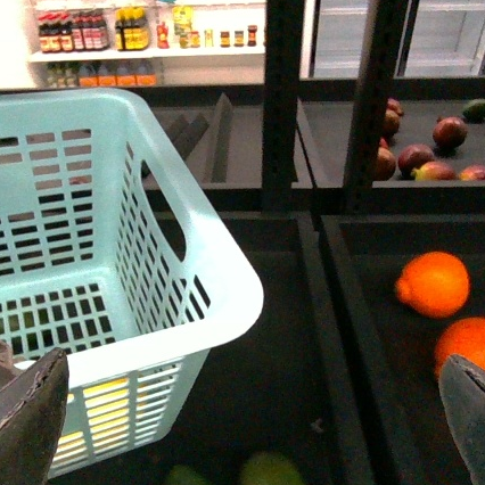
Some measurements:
The distance separating the divider at column 368, row 364 from the fingertips is 41.8 centimeters.
